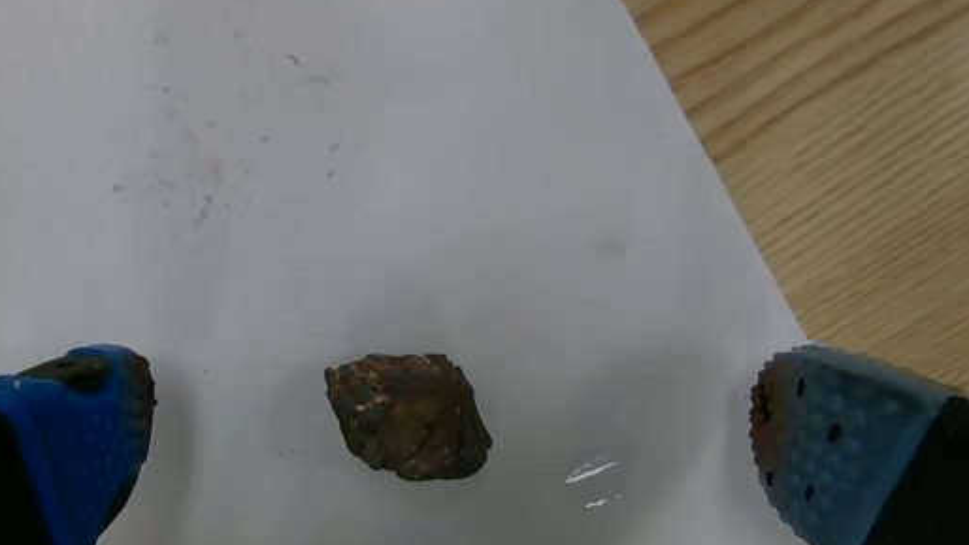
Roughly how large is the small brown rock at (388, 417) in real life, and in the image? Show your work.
Actual size ≈ 2.2 cm
Edge pixels: (336, 417), (479, 417)
Size in the image = 479 - 336 = 143 px
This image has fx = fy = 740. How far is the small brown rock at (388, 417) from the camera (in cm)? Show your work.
Distance from the camera = focal length × actual size / size in the image = 740 × 2.2 / 143 = 11.4 cm
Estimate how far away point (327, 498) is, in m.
0.134
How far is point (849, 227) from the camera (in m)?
0.114
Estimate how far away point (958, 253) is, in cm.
11.5
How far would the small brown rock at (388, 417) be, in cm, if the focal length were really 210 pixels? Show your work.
Distance from the camera = focal length × actual size / size in the image = 210 × 2.2 / 143 = 3.2 cm
